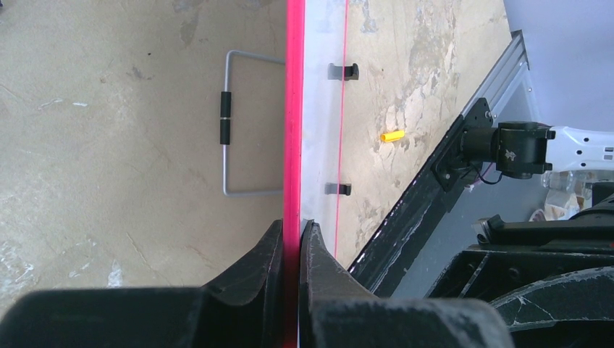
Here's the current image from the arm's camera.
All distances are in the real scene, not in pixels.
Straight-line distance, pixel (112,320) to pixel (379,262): 50.4 cm.
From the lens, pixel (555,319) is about 13.6 cm away.
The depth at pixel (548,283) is 13.7 cm.
